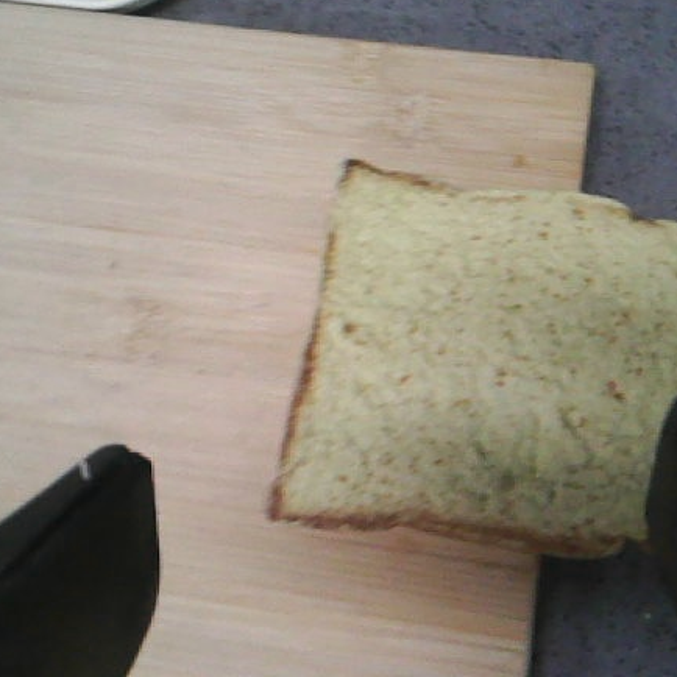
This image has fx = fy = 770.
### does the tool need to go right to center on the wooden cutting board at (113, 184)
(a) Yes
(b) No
(b) No

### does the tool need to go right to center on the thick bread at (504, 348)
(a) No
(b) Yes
(b) Yes

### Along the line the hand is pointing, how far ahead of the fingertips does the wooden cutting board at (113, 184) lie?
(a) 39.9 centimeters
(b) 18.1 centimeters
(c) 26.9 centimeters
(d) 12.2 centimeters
(b) 18.1 centimeters

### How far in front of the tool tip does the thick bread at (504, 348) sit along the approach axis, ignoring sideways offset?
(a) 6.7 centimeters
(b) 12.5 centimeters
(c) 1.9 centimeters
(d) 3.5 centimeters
(b) 12.5 centimeters

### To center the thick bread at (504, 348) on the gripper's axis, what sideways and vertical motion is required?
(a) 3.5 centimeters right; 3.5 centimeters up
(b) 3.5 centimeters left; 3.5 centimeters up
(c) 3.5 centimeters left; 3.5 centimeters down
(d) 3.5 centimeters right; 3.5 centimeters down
(d) 3.5 centimeters right; 3.5 centimeters down

